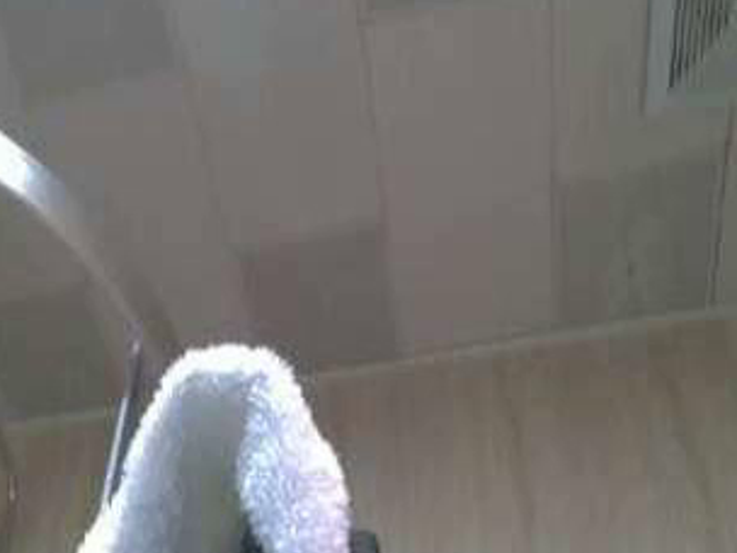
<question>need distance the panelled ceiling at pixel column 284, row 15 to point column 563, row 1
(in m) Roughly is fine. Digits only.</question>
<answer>0.36</answer>
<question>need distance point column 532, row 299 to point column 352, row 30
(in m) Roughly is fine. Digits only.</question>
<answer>0.41</answer>
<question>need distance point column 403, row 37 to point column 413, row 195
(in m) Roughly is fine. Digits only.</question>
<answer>0.19</answer>
